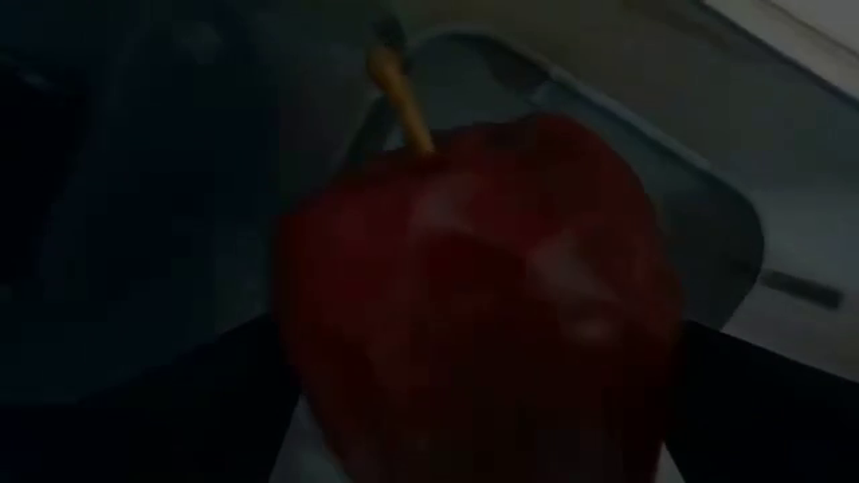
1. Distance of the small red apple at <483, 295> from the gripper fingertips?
Around 4.0 cm, I'd say.
